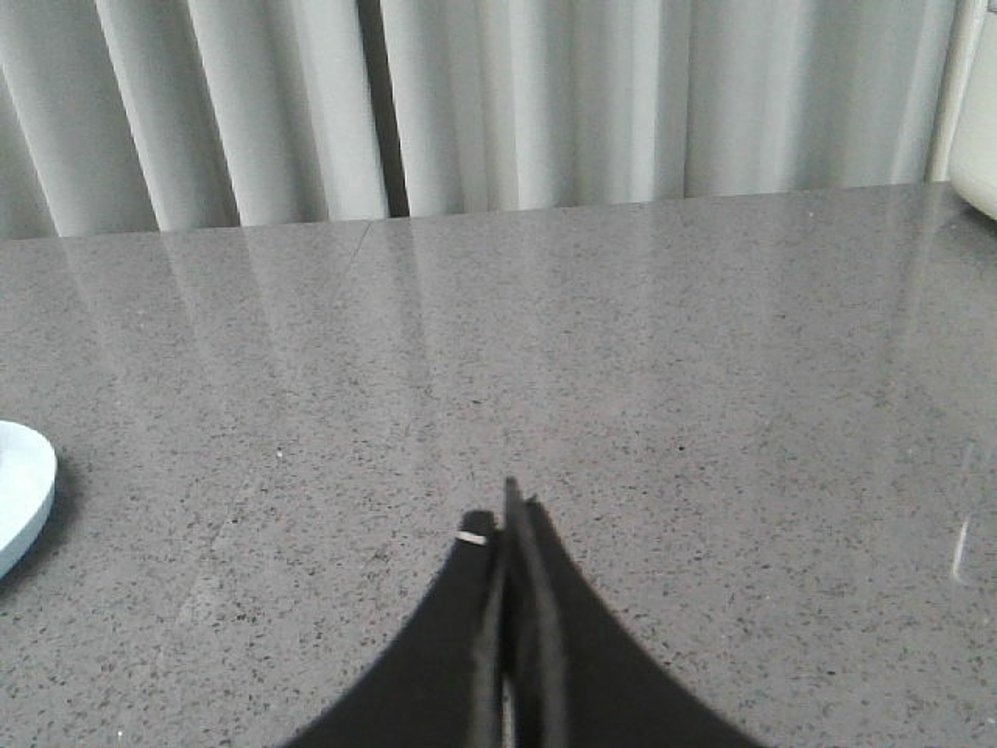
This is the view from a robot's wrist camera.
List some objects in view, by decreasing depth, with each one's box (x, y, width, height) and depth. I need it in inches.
1. white curtain: [0, 0, 985, 237], 30.4 in
2. white cylindrical object: [950, 0, 47, 218], 25.4 in

